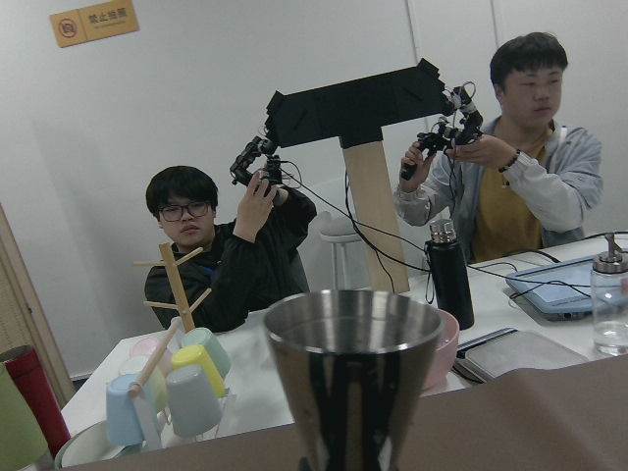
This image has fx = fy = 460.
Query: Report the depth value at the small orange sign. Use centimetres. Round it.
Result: The estimated depth of the small orange sign from the camera is 214 cm.
